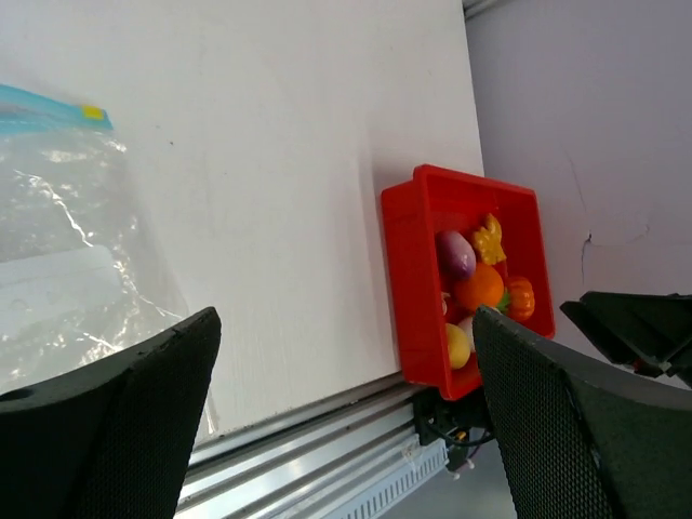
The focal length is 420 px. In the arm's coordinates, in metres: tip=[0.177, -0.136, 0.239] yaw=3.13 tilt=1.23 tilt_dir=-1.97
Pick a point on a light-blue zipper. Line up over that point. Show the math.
Light-blue zipper: pixel (37, 114)
Going straight down, the gripper lands at: (111, 322)
Gap right in the picture ≈ -0.059 m
Gap up in the picture ≈ 0.137 m
Picture right, in the arm's axes = (cos(yaw), sin(yaw)) = (cos(3.13), sin(3.13)) = (-1.000, 0.012)
Picture up, in the arm's axes = (-sin(yaw), cos(yaw)) = (-0.012, -1.000)
Move = gap right × picture right + gap up × picture up = -0.059 × (-1.000, 0.012) + 0.137 × (-0.012, -1.000) = (0.057, -0.138) m
New position = tip + move = (0.177, -0.136) + (0.057, -0.138) = (0.234, -0.274) m
Length of the move = √(0.057² + (-0.138)²) = 0.149 m
Lined up before moving (within 0.02 m)? 0.149 ≥ 0.02, so no
